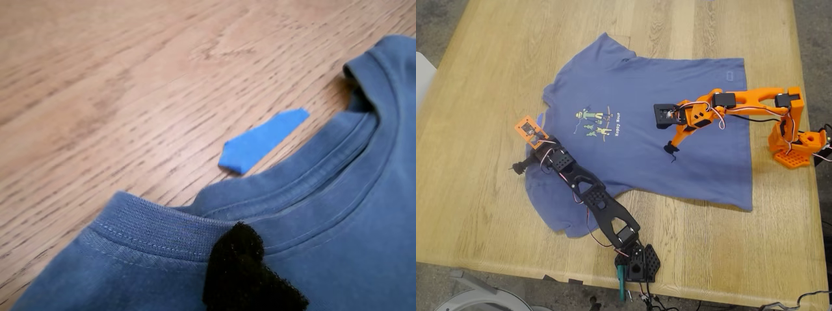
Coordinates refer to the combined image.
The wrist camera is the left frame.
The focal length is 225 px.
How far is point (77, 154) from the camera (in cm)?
11.6
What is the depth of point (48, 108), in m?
0.125
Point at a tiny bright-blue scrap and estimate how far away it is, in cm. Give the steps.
Pixel: (263, 139)
Opposite edges: (254, 127), (272, 148)
Size in pixels = √((272 − 254)² + (148 − 127)²) = 28 px
Physical size ≈ 1.7 cm
Distance from the camera = focal length × physical size / size in pixels = 225 × 1.7 / 28 = 13.7 cm
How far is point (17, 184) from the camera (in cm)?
10.5
